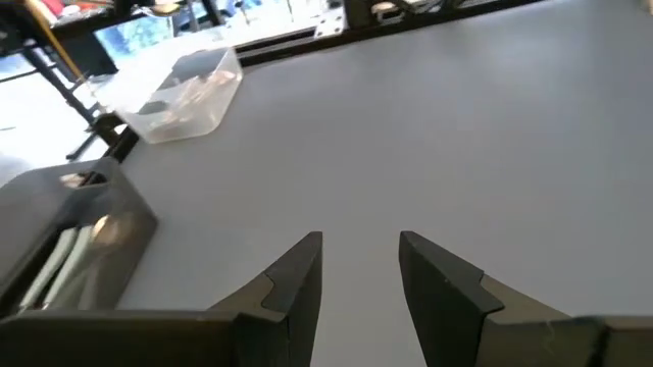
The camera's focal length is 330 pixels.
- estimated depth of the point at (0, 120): 3.30 m.
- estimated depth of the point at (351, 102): 0.43 m.
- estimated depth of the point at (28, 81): 2.92 m.
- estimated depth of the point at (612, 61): 0.36 m.
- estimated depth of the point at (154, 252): 0.33 m.
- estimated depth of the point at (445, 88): 0.40 m.
